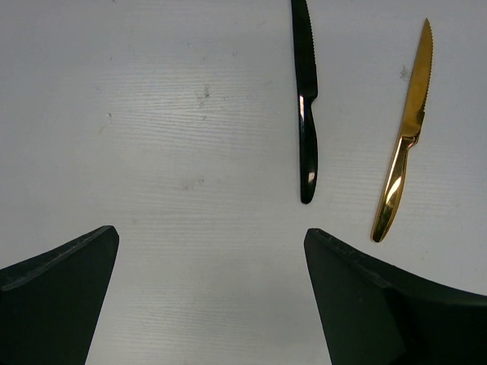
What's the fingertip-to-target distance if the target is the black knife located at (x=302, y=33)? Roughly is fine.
241 millimetres in a straight line.
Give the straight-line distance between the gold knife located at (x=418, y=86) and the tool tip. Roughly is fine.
275 millimetres, roughly.
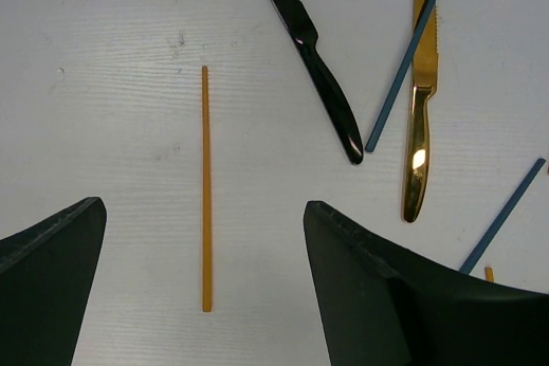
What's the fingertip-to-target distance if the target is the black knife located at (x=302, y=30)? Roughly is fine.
215 millimetres in a straight line.
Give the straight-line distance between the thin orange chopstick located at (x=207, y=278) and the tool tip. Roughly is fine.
184 millimetres, roughly.
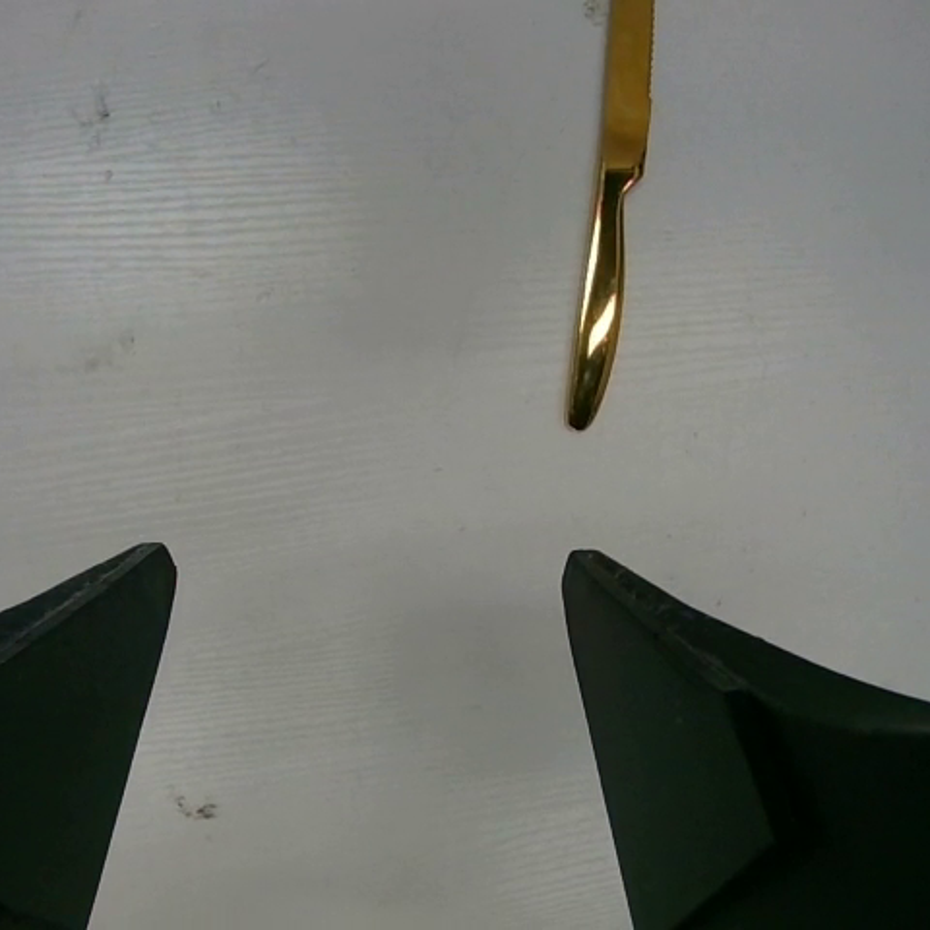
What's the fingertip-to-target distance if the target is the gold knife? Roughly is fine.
252 millimetres in a straight line.
